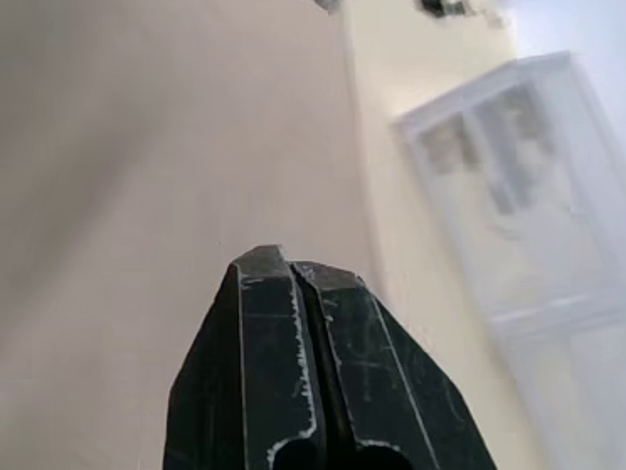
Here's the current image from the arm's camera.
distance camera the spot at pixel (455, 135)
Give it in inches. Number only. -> 16.5
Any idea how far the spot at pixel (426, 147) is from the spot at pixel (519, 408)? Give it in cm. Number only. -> 17.4
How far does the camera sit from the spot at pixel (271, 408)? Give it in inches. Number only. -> 2.4
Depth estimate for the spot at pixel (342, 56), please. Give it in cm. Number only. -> 40.4
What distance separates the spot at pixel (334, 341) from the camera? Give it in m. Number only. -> 0.070
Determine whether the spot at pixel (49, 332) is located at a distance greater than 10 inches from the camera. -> no
